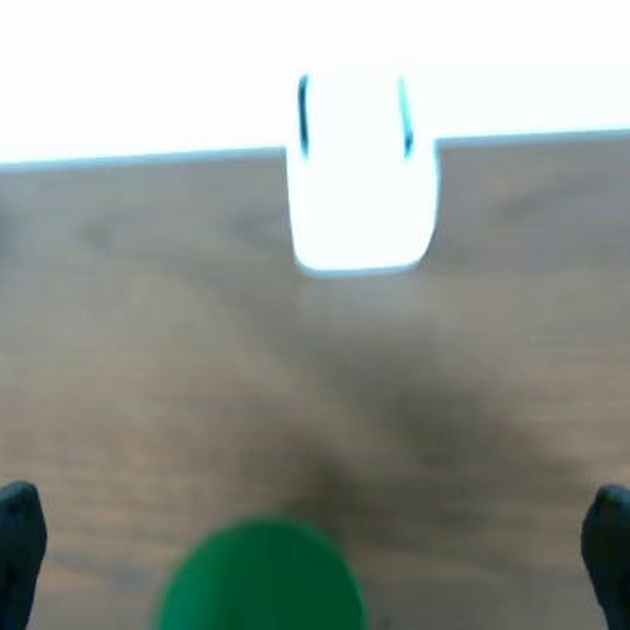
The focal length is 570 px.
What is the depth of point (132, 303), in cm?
35.9
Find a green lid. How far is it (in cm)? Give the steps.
Position in the image: (265, 578)
Edge pixels: (175, 574), (352, 574)
Apparent size = 352 - 175 = 177 px
Actual size ≈ 5.9 cm
Depth = focal length × actual size / apparent size = 570 × 5.9 / 177 = 19.0 cm
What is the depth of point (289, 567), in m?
0.19
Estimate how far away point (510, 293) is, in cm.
34.8
